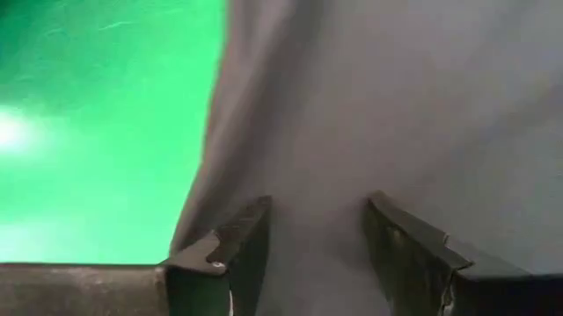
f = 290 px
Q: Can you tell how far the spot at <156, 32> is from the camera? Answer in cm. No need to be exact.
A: That's 16 cm.
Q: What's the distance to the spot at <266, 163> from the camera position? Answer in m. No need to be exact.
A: Looks like 0.13 m.
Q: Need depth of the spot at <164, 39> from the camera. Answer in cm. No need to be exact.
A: Estimated at 16 cm.
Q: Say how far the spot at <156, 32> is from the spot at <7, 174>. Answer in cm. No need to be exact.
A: I get 12 cm.
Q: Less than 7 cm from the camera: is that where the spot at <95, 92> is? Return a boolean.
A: False
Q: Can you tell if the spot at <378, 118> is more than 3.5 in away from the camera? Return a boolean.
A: True
